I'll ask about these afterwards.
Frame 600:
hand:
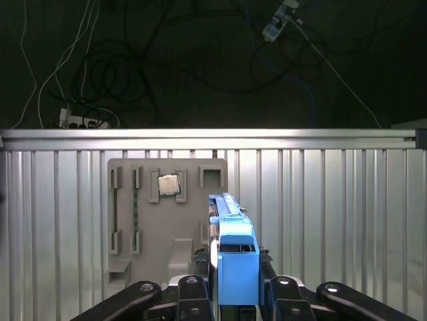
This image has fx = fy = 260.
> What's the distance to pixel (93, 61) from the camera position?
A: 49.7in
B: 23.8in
A
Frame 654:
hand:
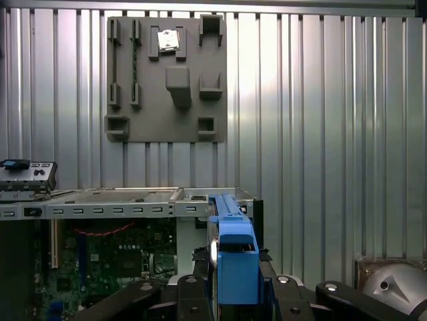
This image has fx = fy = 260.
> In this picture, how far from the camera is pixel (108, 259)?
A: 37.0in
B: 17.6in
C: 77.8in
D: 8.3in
B
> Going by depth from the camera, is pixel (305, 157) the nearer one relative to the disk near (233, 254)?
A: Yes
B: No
B
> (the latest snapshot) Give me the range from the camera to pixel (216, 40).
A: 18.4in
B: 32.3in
A
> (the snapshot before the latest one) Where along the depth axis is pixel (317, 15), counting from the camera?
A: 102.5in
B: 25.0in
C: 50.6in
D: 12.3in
C
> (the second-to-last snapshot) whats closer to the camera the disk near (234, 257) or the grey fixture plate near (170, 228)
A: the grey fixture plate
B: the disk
B
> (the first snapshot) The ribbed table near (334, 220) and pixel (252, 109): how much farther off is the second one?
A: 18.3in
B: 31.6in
B
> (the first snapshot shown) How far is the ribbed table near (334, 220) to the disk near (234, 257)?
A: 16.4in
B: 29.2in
A
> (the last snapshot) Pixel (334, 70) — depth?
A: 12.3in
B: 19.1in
B
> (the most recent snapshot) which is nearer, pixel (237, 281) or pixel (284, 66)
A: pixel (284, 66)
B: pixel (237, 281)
B
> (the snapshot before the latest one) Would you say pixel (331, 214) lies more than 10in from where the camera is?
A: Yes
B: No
A
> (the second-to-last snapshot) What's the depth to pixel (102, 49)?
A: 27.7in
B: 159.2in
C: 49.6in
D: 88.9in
C
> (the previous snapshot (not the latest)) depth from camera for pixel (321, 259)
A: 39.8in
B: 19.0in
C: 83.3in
B
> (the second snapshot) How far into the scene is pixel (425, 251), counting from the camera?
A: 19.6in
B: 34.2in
A
